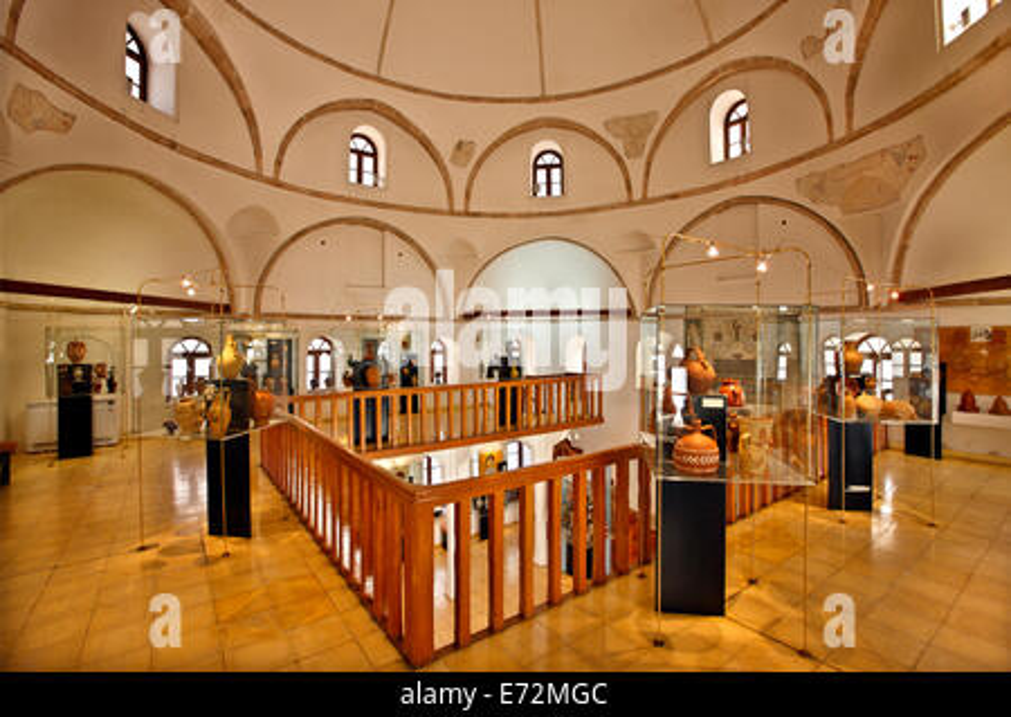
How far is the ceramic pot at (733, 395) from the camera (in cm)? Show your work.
Endpoints: (732, 378), (732, 408)
Real size ~ 22.0 cm
Size in the image = 408 - 378 = 30 px
Focal length ~ 440 px
Depth = focal length * real size / size in the image = 440 * 22.0 / 30 = 322.7 cm
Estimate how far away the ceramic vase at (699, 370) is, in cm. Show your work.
Endpoints: (693, 346), (705, 394)
Real size ~ 35.7 cm
Size in the image = sqrt((705 - 693)**2 + (394 - 346)**2) = 49 px
Depth = focal length * real size / size in the image = 440 * 35.7 / 49 = 320.6 cm
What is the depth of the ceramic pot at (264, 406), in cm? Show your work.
Endpoints: (261, 389), (261, 426)
Real size ~ 37.5 cm
Size in the image = 426 - 389 = 37 px
Depth = focal length * real size / size in the image = 440 * 37.5 / 37 = 445.9 cm
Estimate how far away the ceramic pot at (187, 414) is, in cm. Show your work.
Endpoints: (189, 397), (189, 435)
Real size ~ 34.3 cm
Size in the image = 435 - 397 = 38 px
Depth = focal length * real size / size in the image = 440 * 34.3 / 38 = 397.2 cm
